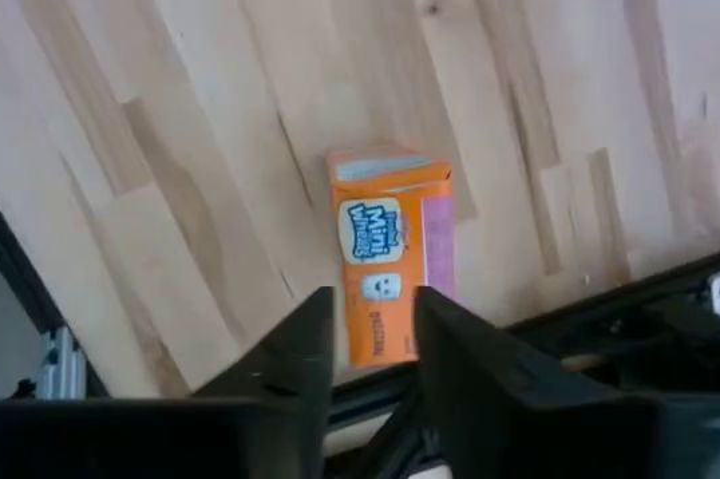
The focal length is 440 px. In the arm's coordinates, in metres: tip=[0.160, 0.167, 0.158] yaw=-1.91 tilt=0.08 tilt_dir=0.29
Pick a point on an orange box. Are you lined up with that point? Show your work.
Orange box: at (394, 212)
Spot straight below the gripper: (377, 251)
Offset right in the picture ≈ 0.005 m
Offset up in the picture ≈ 0.015 m
Picture right, in the arm's axes = (cos(yaw), sin(yaw)) = (cos(-1.91), sin(-1.91)) = (-0.333, -0.943)
Picture up, in the arm's axes = (-sin(yaw), cos(yaw)) = (0.943, -0.333)
Move = offset right × picture right + offset up × picture up = 0.005 × (-0.333, -0.943) + 0.015 × (0.943, -0.333) = (0.012, -0.010) m
Goal = tip + move = (0.160, 0.167) + (0.012, -0.010) = (0.172, 0.157) m
Length of the move = √(0.012² + (-0.010)²) = 0.016 m
Lined up (within 0.02 m)? 0.016 < 0.02, so yes
